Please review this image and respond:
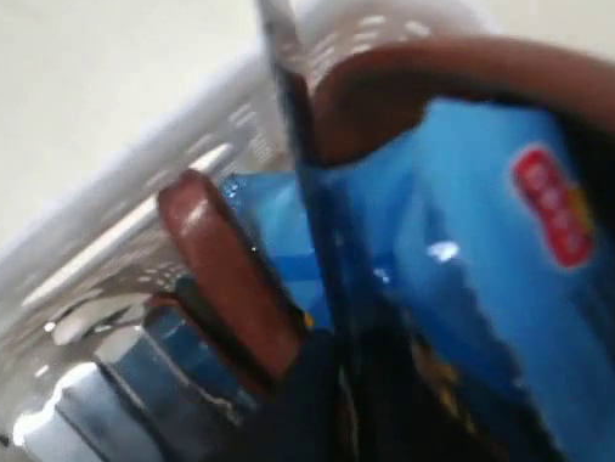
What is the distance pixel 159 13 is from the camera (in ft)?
0.581

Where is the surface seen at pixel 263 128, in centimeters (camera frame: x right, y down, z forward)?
(-1.3, -3.1, 18.0)

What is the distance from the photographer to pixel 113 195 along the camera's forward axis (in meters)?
0.181

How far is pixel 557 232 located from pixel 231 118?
0.113 meters

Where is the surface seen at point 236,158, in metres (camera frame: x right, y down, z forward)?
(-0.021, -0.022, 0.180)

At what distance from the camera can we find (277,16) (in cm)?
17.7

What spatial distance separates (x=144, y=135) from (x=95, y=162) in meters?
0.017

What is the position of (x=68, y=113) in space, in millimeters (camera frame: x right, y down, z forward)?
(-70, -34, 180)

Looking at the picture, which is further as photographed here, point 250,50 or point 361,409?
point 250,50

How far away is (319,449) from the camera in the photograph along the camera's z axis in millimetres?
74

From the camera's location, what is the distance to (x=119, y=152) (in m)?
0.180

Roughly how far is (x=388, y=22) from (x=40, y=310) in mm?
134

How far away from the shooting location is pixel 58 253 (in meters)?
0.182

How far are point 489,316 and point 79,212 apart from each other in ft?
0.437

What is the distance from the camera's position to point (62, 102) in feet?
0.589

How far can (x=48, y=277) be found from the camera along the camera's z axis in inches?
7.18

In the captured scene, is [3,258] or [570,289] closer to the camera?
[570,289]

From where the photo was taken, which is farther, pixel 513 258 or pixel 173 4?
pixel 173 4

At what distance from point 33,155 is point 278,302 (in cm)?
10.5

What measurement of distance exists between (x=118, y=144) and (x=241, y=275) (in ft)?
0.277

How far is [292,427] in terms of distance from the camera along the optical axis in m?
0.080
